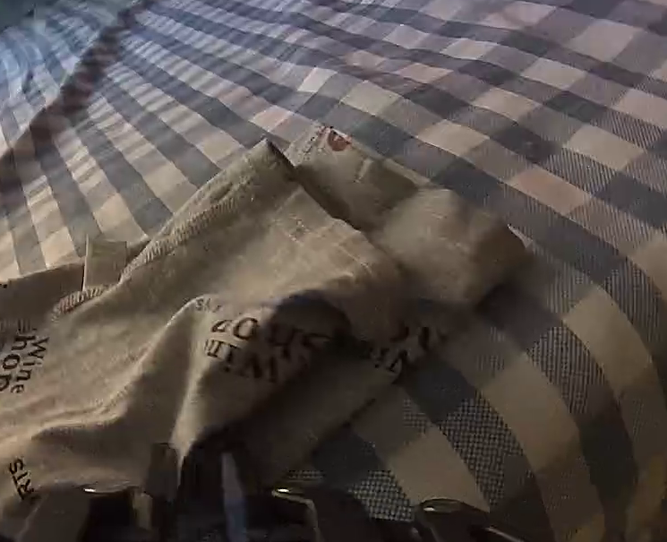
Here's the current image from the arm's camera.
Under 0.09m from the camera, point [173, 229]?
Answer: No
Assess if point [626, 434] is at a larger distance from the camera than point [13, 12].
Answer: No
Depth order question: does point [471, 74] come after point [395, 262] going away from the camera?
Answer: Yes
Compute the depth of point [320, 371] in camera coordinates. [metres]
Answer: 0.155m
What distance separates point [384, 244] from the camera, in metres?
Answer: 0.178m
